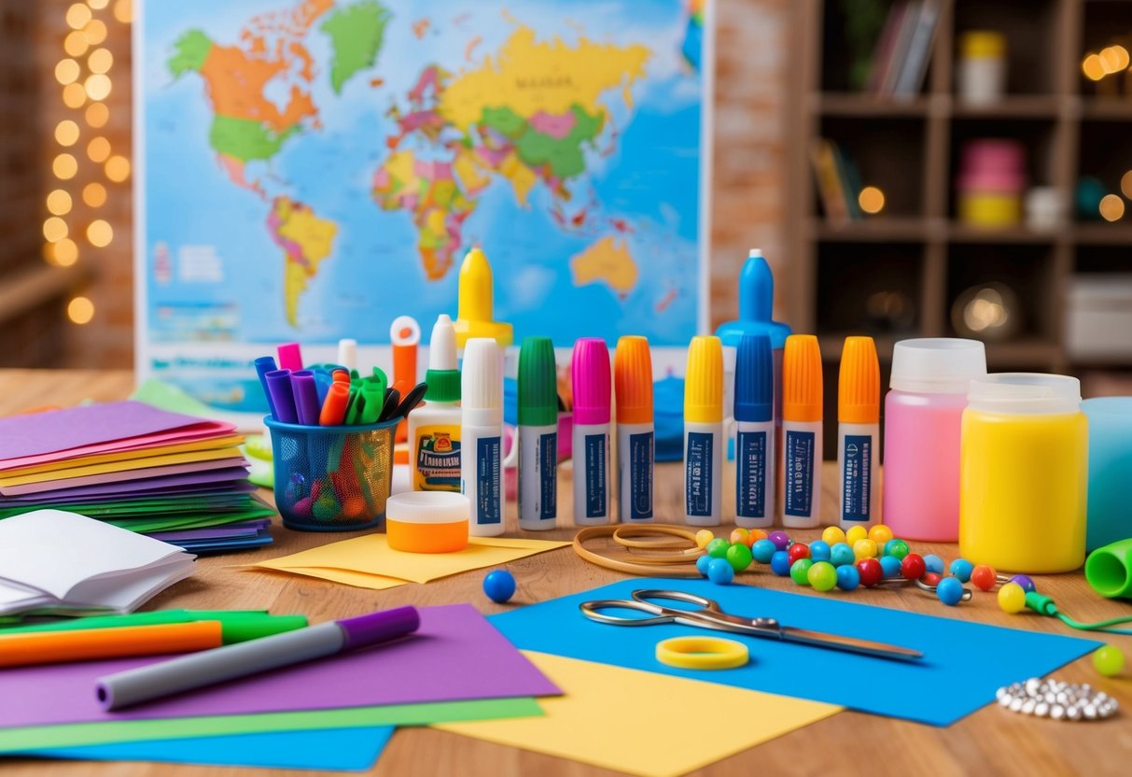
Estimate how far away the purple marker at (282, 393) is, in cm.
99.8
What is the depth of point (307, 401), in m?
0.988
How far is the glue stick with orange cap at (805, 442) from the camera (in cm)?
102.9
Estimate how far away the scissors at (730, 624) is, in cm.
76.2
